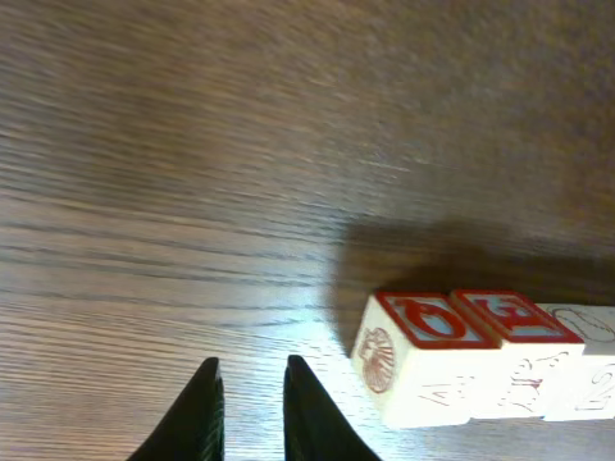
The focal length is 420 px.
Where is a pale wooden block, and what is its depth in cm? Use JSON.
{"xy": [426, 356], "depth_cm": 11.6}
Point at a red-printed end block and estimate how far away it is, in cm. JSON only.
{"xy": [437, 327], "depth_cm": 12.6}
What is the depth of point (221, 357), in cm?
14.1
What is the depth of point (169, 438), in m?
0.061
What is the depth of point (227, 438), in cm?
15.7
